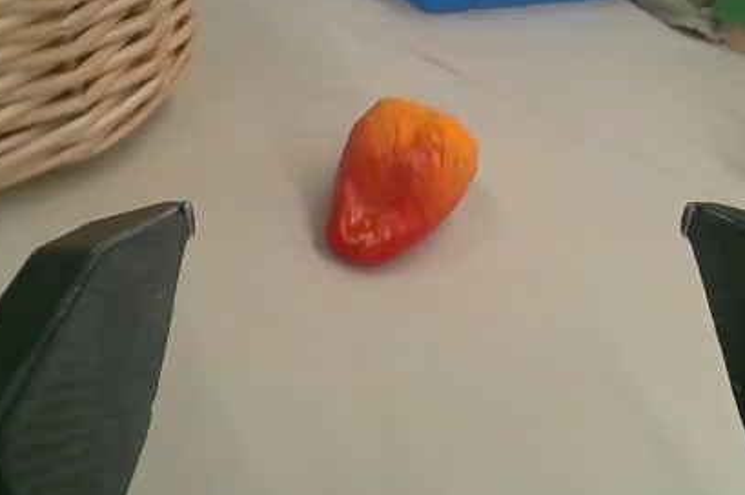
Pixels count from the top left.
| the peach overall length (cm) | 6.2 |
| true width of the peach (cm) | 4.4 |
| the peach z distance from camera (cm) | 25.4 |
